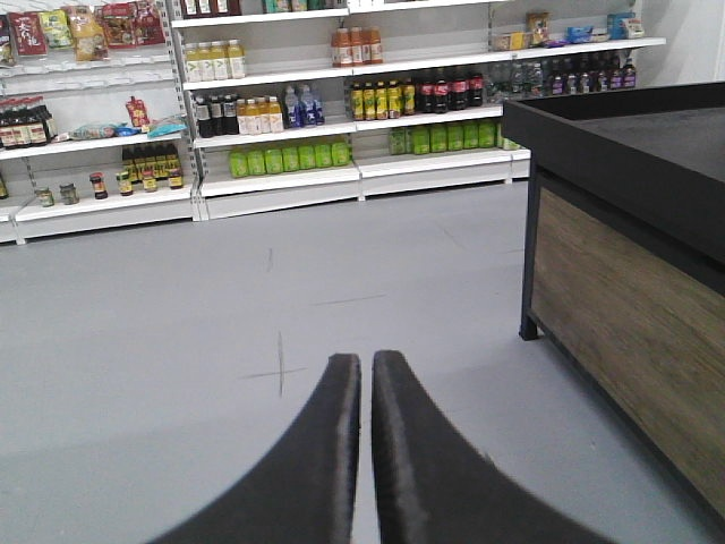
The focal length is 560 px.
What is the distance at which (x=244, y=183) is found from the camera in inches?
125.69

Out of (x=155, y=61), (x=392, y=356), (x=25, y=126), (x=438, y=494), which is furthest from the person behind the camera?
(x=155, y=61)

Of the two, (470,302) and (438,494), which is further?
(470,302)

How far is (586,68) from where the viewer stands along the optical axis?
3363mm

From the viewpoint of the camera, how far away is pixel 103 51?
121.01 inches

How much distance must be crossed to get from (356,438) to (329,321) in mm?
1946

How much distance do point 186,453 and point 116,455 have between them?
19.0 centimetres

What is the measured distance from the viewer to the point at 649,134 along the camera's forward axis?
1409mm

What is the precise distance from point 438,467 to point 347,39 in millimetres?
3266

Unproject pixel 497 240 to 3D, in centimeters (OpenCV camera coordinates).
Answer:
(63.6, -6.3, 260.5)

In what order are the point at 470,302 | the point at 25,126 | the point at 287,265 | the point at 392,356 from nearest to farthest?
the point at 392,356, the point at 470,302, the point at 287,265, the point at 25,126

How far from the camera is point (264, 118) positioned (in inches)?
121.61

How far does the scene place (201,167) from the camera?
3348 mm

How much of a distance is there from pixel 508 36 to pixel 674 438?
2.71 meters

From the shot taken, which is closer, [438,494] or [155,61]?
[438,494]

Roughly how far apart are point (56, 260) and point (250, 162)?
112.7 centimetres

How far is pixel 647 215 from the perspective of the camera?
107.1 centimetres

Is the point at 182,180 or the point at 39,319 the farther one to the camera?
the point at 182,180

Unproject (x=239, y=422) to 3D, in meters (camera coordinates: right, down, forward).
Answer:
(-0.338, 0.469, 1.573)

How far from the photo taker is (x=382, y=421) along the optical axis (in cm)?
9.5

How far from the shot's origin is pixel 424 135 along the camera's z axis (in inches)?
133.95

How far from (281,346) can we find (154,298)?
0.71 metres

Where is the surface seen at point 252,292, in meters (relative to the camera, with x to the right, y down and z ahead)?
(-0.445, 0.158, 2.299)
